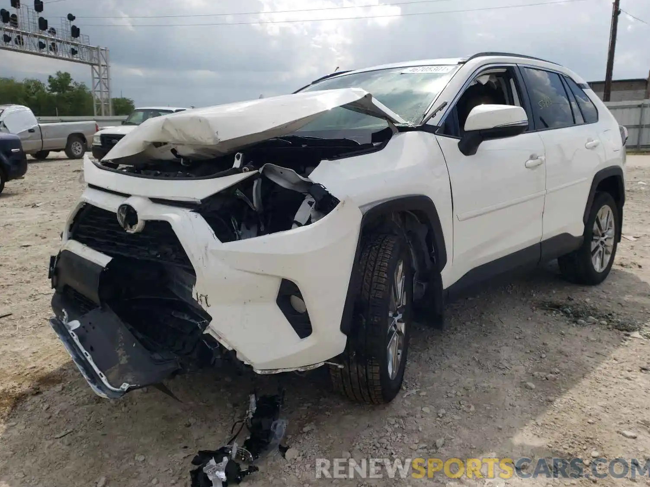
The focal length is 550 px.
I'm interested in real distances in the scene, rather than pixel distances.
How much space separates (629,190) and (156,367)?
984 cm

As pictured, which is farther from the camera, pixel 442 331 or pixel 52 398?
pixel 442 331

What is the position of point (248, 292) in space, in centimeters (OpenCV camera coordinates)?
(-32, 20, 224)

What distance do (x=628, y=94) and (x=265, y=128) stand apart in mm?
34330

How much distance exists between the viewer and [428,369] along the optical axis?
3.22 m

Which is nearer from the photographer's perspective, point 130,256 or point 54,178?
point 130,256

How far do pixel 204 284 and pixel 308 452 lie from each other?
0.91 m

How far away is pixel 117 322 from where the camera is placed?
255 centimetres

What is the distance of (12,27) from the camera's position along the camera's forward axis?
29.1m

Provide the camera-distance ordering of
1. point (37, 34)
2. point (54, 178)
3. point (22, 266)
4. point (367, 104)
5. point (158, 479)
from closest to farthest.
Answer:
point (158, 479)
point (367, 104)
point (22, 266)
point (54, 178)
point (37, 34)

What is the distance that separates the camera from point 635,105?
21.7 meters

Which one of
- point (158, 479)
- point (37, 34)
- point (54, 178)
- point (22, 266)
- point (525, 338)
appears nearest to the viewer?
point (158, 479)

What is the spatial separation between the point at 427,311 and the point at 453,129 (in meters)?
1.08

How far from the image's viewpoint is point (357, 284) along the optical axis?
2469mm

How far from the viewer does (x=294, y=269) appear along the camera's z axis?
2208 mm

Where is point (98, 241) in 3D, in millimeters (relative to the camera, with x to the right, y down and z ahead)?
(-1138, -9, 2747)

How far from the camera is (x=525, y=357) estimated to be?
3391 millimetres

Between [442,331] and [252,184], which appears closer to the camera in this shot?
[252,184]

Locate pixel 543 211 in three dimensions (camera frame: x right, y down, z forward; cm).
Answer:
(152, -22, 381)

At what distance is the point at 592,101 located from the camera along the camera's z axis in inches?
186

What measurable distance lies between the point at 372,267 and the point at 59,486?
1.62m

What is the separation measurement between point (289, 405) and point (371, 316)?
2.41 feet

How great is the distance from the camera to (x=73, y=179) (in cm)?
1155
